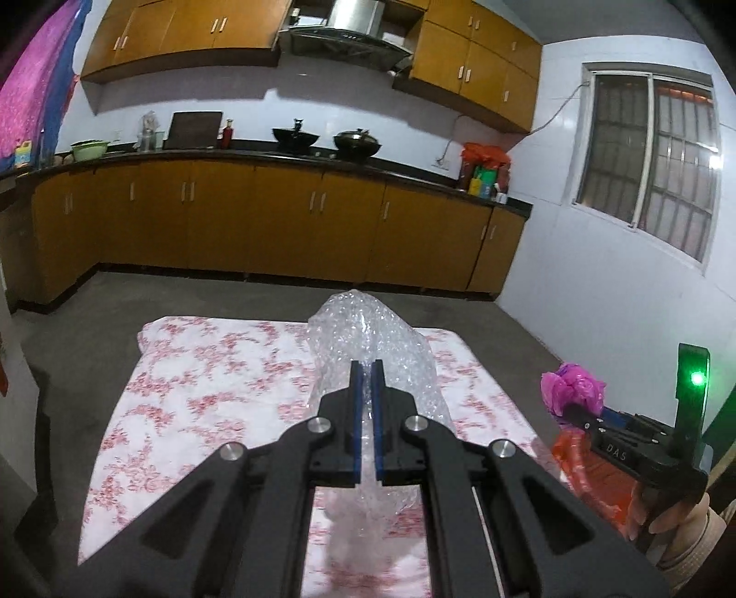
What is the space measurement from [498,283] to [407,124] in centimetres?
145.6

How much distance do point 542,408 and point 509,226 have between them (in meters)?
1.341

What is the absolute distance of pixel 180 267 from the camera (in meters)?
1.462

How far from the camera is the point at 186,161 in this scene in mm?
1191

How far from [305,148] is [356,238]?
0.687 metres

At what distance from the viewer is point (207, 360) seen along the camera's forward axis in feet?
1.133

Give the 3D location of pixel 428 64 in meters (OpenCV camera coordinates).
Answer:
(0.419, -1.585, 1.367)

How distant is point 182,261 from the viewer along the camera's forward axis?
1.452m

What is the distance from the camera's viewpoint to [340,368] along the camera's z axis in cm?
14.3

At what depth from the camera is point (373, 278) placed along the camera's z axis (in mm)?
1830

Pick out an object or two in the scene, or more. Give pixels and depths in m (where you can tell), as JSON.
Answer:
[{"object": "floral cloth", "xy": [207, 391], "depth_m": 0.298}, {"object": "window", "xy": [644, 161]}]

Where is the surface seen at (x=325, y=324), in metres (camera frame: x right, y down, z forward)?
(-0.024, 0.014, 0.167)

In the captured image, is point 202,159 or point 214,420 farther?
point 202,159

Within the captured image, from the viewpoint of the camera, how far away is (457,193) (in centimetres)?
167.5

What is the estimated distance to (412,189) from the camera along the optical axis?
5.244ft

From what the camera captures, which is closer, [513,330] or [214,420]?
[214,420]

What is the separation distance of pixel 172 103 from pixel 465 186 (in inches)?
96.33

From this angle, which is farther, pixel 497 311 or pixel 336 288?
pixel 497 311
